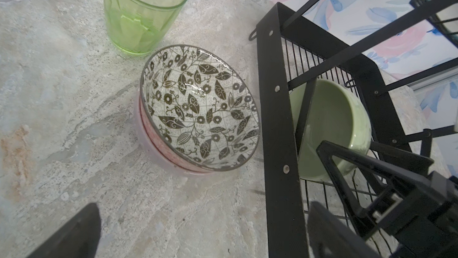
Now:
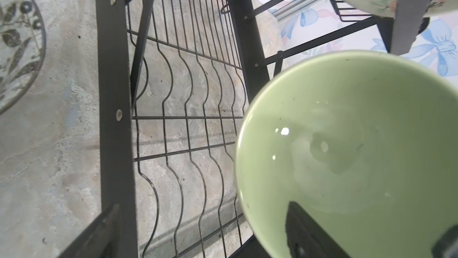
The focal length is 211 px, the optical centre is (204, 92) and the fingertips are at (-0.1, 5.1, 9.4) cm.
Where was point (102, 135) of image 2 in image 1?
[266, 183]
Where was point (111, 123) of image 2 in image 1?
[276, 174]
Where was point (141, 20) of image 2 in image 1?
[302, 104]
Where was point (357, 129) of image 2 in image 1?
out of view
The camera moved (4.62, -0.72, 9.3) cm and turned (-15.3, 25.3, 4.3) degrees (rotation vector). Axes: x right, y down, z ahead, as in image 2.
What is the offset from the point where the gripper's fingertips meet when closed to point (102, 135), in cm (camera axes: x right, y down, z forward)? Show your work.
In image 1: (266, 183)
Lens distortion: small
Corrected for the turn = (266, 183) rotated by (15.3, -25.3, -4.3) degrees = (173, 118)
Disparity in x = 173 - 102 = 71 px
Pixels from centre = 173 - 204 = -31 px
Depth = (focal length · move right - pixels from centre · move ahead) / disparity = (211 · 4.62 - (-31) · 9.3) / 71 = (974.82 - (-288.3)) / 71 = 1263.12 / 71 = 17.8 cm
Right of the camera ≈ -8.5 cm
Down from the camera ≈ 3.4 cm
From the fingertips = (right, down, depth) - fingertips = (-8.5, 3.4, 17.8) - (-0.1, 5.1, 9.4) = (-8.4, -1.7, 8.4) cm
Would the fingertips close on that exact spot? no
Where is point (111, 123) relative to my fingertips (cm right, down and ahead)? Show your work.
In image 1: (276, 174)
Lens distortion: small
Corrected for the turn = (276, 174) rotated by (15.3, -25.3, -4.3) degrees = (182, 109)
Disparity in x = 182 - 111 = 71 px
Pixels from centre = 182 - 204 = -22 px
Depth = (focal length · move right - pixels from centre · move ahead) / disparity = (211 · 4.62 - (-22) · 9.3) / 71 = (974.82 - (-204.6)) / 71 = 1179.42 / 71 = 16.6 cm
Right of the camera ≈ -7.2 cm
Down from the camera ≈ 2.2 cm
From the fingertips = (right, down, depth) - fingertips = (-7.2, 2.2, 16.6) - (-0.1, 5.1, 9.4) = (-7.1, -2.9, 7.2) cm
Would the fingertips close on that exact spot? no
